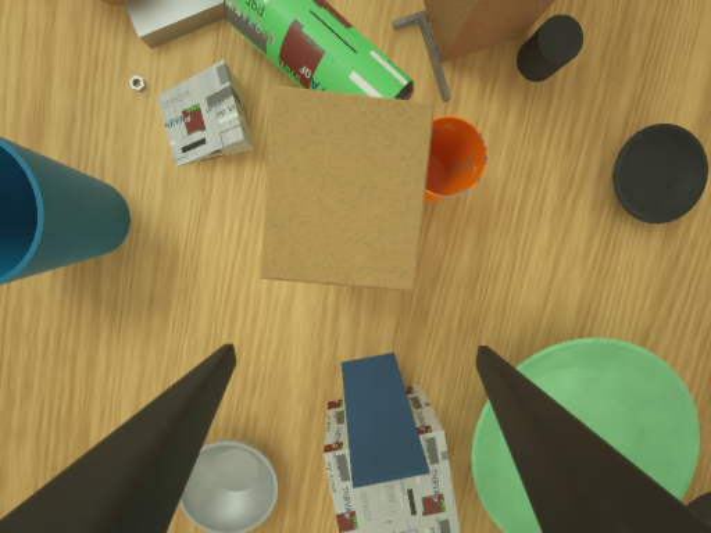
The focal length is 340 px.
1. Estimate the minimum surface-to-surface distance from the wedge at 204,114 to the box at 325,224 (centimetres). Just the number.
5.3
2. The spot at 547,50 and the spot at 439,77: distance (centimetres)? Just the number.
7.6
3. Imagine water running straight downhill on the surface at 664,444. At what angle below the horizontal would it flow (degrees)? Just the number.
33
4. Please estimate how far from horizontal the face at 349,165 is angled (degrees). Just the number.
0
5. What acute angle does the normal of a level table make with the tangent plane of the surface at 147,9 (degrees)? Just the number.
90
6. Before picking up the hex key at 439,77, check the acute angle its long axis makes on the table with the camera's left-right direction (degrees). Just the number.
71
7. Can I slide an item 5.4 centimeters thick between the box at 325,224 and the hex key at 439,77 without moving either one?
Yep.
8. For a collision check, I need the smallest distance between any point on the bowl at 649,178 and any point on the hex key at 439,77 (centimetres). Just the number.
13.9
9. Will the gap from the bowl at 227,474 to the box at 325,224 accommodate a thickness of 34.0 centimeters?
Nope.
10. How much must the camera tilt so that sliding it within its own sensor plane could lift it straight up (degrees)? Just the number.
84
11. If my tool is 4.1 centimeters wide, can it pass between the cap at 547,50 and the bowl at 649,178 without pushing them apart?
Yep.
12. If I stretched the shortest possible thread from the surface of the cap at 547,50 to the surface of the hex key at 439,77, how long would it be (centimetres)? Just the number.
6.0
